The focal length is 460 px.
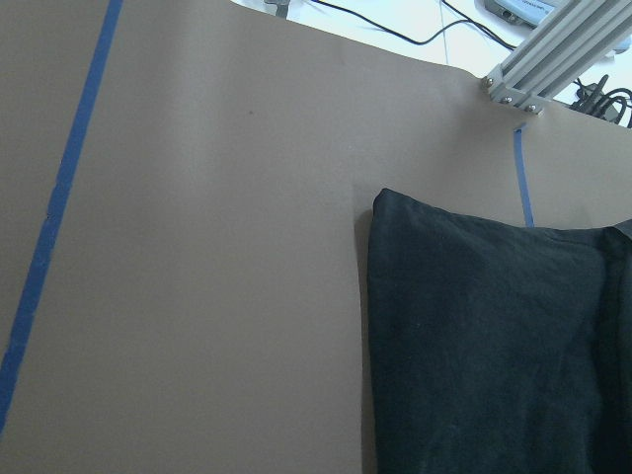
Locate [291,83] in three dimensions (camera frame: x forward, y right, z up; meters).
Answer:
(0.409, -0.022, 0.139)

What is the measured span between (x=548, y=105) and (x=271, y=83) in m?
0.328

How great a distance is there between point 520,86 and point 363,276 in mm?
275

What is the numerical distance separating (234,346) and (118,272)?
0.090 metres

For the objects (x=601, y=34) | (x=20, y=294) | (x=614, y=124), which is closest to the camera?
(x=20, y=294)

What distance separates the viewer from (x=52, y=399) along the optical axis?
10.31 inches

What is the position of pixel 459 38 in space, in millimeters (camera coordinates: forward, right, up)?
(693, 216, 305)

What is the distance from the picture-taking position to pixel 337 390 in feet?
1.051

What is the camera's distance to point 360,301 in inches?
13.92

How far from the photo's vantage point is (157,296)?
0.992 feet

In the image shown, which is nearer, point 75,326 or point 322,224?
point 75,326

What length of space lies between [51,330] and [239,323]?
0.371 ft

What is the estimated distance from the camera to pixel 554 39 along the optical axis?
1.368 ft

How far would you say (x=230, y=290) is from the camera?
1.052 feet

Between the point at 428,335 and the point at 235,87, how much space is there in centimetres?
25.6

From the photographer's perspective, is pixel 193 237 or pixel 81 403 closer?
pixel 81 403

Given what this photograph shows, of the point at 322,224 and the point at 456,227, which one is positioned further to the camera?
the point at 456,227

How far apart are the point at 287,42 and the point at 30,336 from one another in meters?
0.319

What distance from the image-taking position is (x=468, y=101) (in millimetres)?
480

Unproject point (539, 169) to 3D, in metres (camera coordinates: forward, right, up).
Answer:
(0.479, 0.233, 0.074)

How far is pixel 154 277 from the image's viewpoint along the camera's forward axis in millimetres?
306

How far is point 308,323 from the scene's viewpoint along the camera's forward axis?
1.089ft

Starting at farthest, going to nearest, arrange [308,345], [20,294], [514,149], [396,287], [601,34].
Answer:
[514,149] > [601,34] > [396,287] > [308,345] > [20,294]
